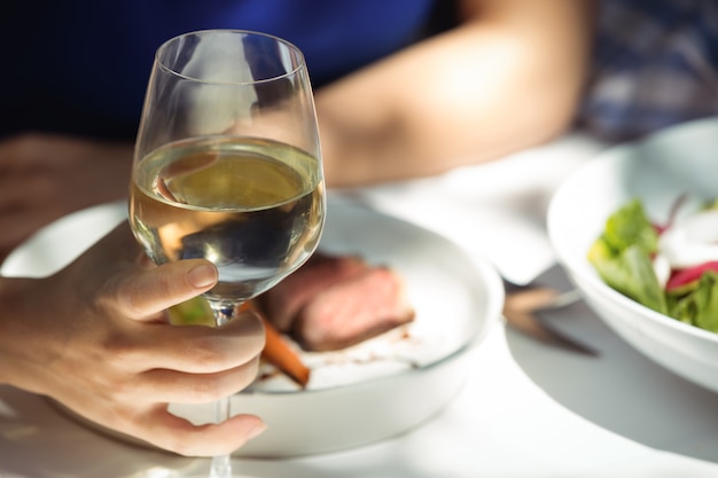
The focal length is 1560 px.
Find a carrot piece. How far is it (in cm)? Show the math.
Position in the image: (281, 353)
Edges: (249, 305), (304, 386)
Size in the image = sqrt((304 - 249)**2 + (386 - 305)**2) = 98 px
True size ~ 4.8 cm
Distance = focal length * true size / size in the image = 1560 * 4.8 / 98 = 76.4 cm
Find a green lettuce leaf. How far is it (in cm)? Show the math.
Position in the image: (630, 256)
Edges: (617, 210), (645, 305)
Size in the image = sqrt((645 - 617)**2 + (305 - 210)**2) = 99 px
True size ~ 5.3 cm
Distance = focal length * true size / size in the image = 1560 * 5.3 / 99 = 83.5 cm
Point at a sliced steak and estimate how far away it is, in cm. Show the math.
Position in the image: (352, 311)
Edges: (291, 335), (404, 289)
Size in the image = sqrt((404 - 291)**2 + (335 - 289)**2) = 122 px
True size ~ 6.2 cm
Distance = focal length * true size / size in the image = 1560 * 6.2 / 122 = 79.3 cm
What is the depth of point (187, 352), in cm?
66.3
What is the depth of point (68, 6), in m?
1.097
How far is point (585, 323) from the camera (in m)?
0.845
